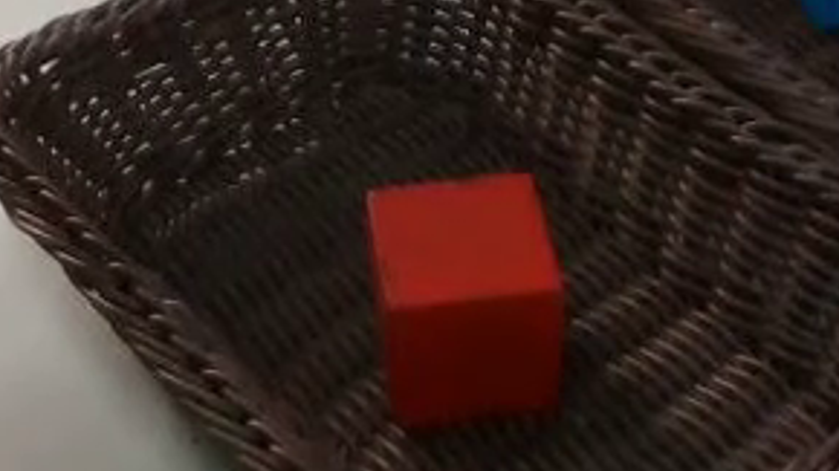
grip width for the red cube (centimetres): 5.0
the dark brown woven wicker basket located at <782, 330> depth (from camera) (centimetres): 51.4
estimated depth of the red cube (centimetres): 47.7
